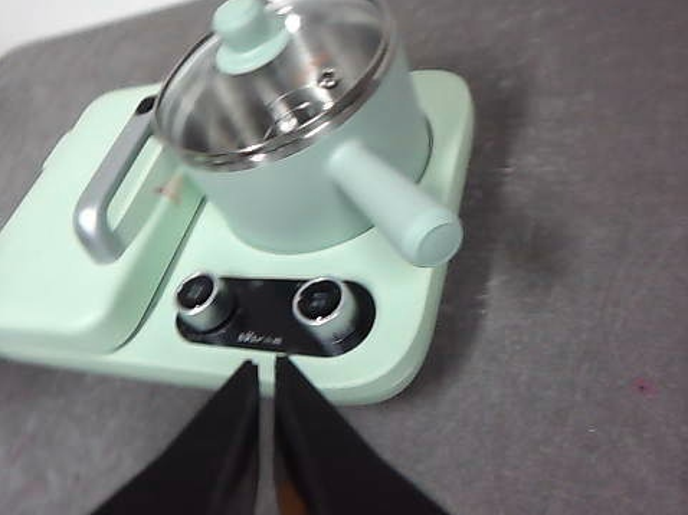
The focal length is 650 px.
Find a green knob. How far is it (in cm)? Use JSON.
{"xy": [254, 33], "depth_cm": 36.7}
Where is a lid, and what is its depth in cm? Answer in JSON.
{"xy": [285, 68], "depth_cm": 37.4}
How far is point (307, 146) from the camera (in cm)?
34.8
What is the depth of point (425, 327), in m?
0.348
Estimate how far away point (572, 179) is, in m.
0.426
